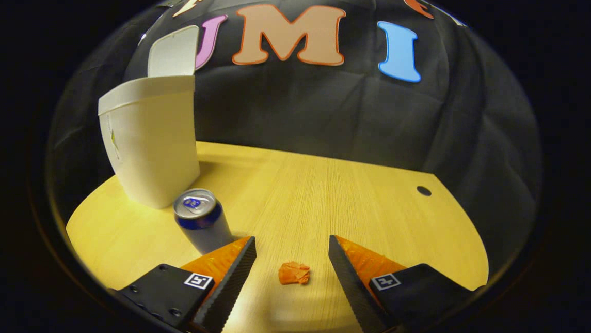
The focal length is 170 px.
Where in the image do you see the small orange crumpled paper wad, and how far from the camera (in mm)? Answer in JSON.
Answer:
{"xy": [293, 273], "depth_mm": 169}

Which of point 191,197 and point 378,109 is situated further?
point 378,109

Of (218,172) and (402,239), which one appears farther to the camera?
(218,172)

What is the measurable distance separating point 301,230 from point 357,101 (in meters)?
0.463

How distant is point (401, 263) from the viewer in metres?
0.183

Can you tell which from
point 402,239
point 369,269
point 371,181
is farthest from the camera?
point 371,181

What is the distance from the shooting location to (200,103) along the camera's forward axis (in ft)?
1.852

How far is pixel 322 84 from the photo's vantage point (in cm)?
47.5

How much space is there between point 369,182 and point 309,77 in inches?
15.56

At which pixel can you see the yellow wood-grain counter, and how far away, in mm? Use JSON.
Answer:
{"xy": [327, 185], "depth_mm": 387}

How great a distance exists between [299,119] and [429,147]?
19.46 inches

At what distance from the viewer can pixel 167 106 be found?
0.743ft

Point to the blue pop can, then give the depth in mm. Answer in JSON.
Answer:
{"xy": [201, 224], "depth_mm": 136}

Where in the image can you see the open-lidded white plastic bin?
(146, 139)

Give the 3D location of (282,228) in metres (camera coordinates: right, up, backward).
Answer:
(-0.020, -0.111, -0.253)

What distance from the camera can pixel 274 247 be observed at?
215mm

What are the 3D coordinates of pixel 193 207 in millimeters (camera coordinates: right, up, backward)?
(-101, -43, -142)

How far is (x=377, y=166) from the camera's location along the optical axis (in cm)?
53.1

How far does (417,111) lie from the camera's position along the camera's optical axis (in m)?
0.441

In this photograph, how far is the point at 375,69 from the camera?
0.413 m

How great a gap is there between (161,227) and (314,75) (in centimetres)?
58.8
